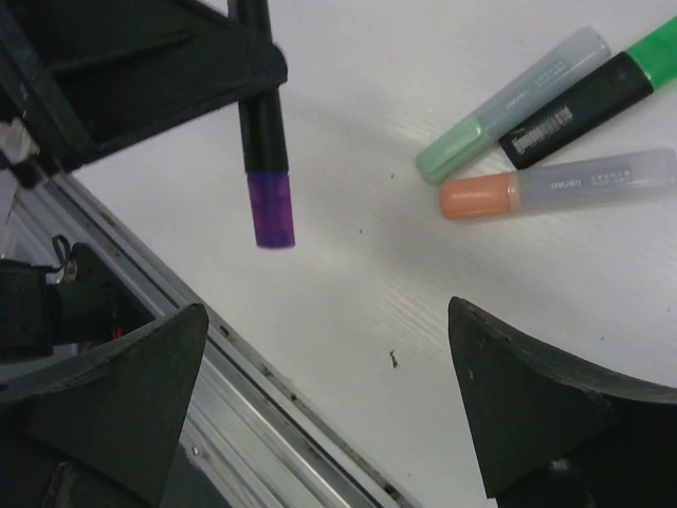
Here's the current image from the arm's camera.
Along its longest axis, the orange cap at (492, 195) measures 4.4 cm.
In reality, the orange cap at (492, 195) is 2.2 cm wide.
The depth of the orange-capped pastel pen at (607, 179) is 21.2 cm.
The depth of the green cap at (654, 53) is 20.2 cm.
